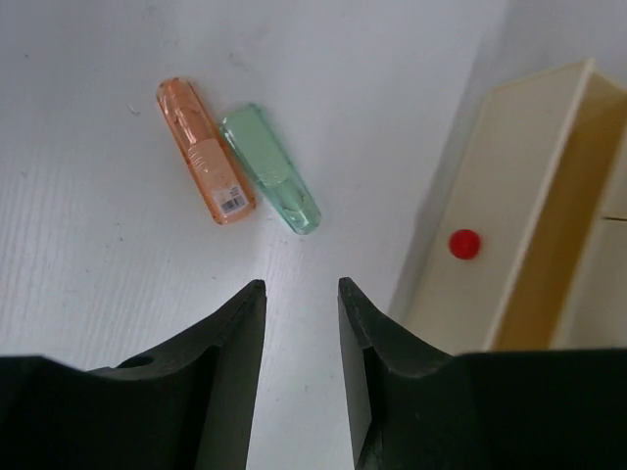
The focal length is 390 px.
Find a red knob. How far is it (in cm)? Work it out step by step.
Pixel: (464, 242)
Edge pixels: (449, 244), (480, 244)
Size in pixels = 480 - 449 = 31 px
Physical size ≈ 1.8 cm
Depth = focal length · physical size / size in pixels = 390 · 1.8 / 31 = 22.6 cm
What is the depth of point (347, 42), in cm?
24.4
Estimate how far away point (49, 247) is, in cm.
21.2
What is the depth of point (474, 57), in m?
0.27
